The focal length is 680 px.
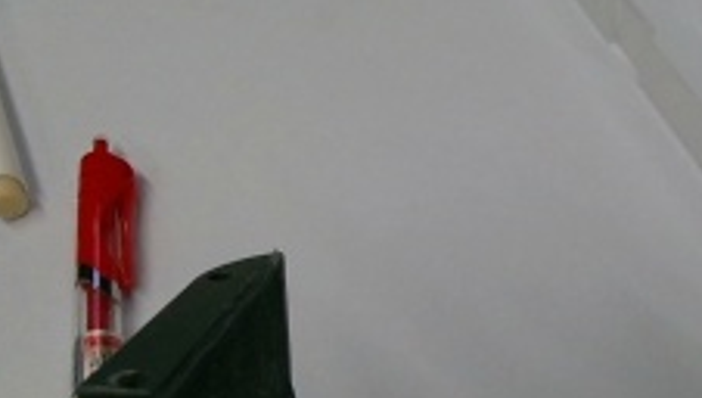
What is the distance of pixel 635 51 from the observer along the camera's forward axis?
0.218 metres

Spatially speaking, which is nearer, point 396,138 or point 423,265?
point 423,265

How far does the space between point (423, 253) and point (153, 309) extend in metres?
0.075

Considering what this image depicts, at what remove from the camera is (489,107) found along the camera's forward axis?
21.8 centimetres

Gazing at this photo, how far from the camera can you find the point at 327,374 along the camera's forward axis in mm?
169

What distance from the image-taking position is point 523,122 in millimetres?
211

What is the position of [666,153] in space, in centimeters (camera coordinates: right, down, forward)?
(9.5, -1.4, 19.2)

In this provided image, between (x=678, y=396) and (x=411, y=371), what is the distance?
0.064m

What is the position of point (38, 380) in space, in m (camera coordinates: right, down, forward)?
(-0.079, 0.047, 0.186)

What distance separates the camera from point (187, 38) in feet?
0.886

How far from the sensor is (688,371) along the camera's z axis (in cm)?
14.8

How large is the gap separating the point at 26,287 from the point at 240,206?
63 millimetres

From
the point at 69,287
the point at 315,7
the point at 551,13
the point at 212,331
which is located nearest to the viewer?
the point at 212,331

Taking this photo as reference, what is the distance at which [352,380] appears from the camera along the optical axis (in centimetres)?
16.7

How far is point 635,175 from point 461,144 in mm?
54

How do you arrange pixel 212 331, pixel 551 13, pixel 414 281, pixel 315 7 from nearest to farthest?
pixel 212 331 < pixel 414 281 < pixel 551 13 < pixel 315 7

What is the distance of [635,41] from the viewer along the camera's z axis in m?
0.219

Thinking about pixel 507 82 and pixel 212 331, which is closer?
pixel 212 331

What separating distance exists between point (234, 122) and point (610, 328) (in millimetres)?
139

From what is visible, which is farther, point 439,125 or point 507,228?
point 439,125

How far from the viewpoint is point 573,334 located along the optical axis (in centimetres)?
16.1

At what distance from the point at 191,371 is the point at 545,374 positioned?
4.28 inches

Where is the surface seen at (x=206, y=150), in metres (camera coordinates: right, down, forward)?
(-0.045, -0.015, 0.229)
